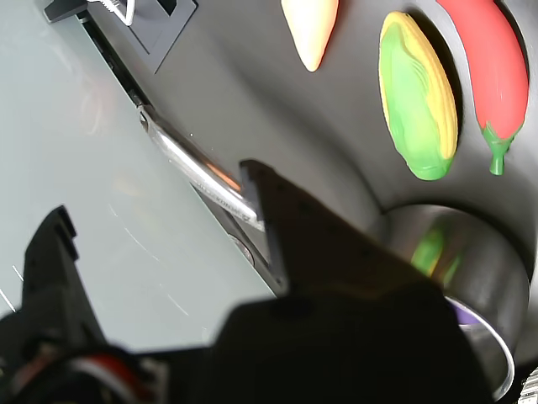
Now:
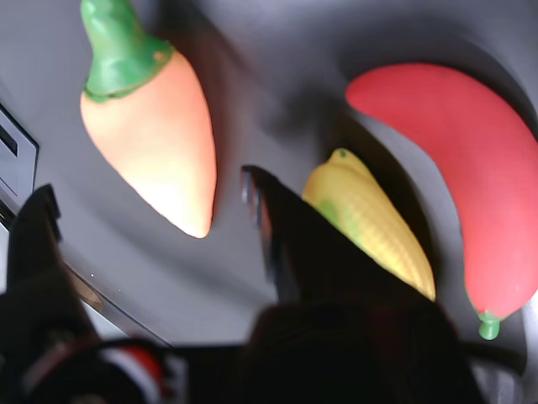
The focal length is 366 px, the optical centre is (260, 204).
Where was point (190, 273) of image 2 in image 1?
[289, 114]
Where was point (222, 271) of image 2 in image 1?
[316, 108]
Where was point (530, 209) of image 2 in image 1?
[498, 33]
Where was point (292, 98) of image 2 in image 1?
out of view
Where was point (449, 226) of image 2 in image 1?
[467, 71]
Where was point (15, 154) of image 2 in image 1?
[169, 13]
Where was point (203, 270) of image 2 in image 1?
[301, 109]
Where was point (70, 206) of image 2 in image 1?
[204, 57]
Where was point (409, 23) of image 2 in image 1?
out of view
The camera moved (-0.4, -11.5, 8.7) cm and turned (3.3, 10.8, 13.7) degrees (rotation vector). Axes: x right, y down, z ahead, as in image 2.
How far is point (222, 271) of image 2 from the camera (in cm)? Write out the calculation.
Same point in image 1: (316, 108)
Lens distortion: small
Corrected for the turn = (316, 108) rotated by (-3.3, -10.8, -13.7) degrees = (226, 128)
Disparity in y = 128 - 271 = -143 px
Pixels from centre = 128 - 204 = -76 px
Depth = (focal length · move down - pixels from centre · move ahead) / disparity = (366 · (-11.5) - (-76) · 8.7) / (-143) = (-4209 - (-661.2)) / (-143) = -3547.8 / (-143) = 24.8 cm
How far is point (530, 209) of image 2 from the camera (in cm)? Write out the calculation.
Same point in image 1: (498, 33)
Lens distortion: too large to triangulate
Depth by eye ≈ 8.4 cm
